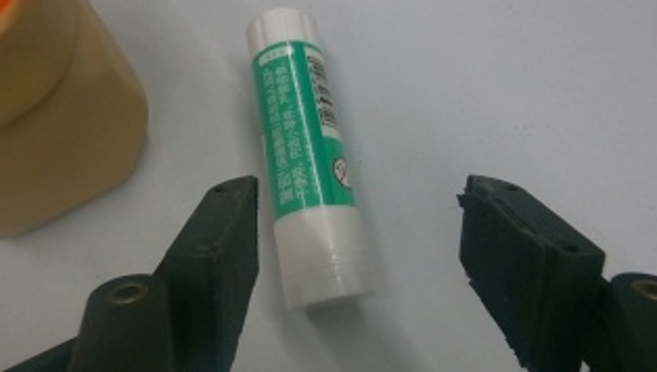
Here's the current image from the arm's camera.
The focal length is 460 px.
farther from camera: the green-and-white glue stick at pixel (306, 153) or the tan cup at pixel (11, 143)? green-and-white glue stick
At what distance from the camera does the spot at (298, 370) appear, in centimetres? 13.4
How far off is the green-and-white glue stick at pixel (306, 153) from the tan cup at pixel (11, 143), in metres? 0.071
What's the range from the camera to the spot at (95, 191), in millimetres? 138
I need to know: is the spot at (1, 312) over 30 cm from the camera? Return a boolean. false
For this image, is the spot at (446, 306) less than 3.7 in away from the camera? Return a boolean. false
